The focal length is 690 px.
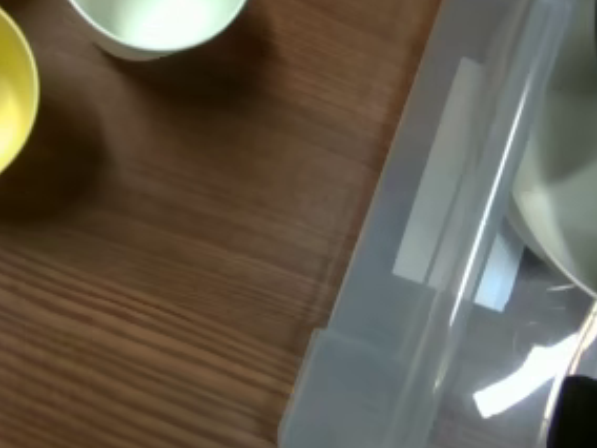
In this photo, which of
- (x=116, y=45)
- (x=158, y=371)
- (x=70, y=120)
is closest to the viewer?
(x=116, y=45)

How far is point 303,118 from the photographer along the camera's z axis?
35.3 centimetres

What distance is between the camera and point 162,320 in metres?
0.336

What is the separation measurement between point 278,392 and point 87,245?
0.403 ft

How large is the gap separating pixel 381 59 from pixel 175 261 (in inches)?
5.98

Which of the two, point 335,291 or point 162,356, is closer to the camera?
point 162,356

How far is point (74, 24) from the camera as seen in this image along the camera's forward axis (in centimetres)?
31.4

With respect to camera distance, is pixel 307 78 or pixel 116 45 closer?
pixel 116 45

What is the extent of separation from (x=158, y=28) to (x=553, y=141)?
0.656 ft

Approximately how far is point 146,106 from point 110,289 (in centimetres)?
9.1

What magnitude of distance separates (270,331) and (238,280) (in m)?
0.031

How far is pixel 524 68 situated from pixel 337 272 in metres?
0.153

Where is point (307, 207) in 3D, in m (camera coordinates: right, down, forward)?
(0.004, -0.009, 0.356)

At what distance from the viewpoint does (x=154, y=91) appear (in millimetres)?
328

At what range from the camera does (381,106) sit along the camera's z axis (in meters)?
0.366

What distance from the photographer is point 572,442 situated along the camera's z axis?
3.80 inches

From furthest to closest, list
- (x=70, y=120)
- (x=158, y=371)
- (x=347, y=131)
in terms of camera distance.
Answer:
(x=347, y=131) → (x=158, y=371) → (x=70, y=120)

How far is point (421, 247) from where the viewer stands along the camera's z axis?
0.371 m

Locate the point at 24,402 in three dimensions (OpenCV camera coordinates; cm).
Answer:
(-13.0, 8.4, 31.8)

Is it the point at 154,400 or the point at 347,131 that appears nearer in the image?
the point at 154,400

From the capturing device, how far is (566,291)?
40.6 centimetres

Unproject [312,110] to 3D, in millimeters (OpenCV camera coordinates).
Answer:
(6, -59, 354)

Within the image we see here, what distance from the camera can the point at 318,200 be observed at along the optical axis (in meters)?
0.358
